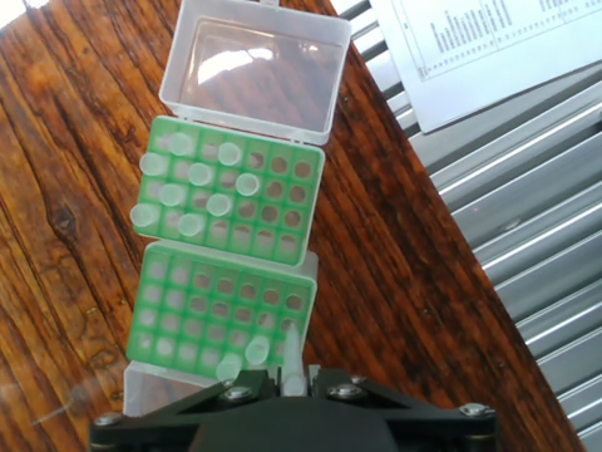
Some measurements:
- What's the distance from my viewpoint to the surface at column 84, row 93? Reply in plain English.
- The distance between the camera and the surface at column 84, row 93 comes out to 536 millimetres.
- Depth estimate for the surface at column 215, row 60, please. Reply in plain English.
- The estimated depth of the surface at column 215, row 60 from the camera is 480 millimetres.
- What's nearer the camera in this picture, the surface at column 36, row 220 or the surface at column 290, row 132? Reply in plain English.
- In the comparison between the surface at column 36, row 220 and the surface at column 290, row 132, the closer to the camera is the surface at column 290, row 132.
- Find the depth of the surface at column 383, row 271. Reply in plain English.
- The camera sees the surface at column 383, row 271 at a depth of 529 millimetres.
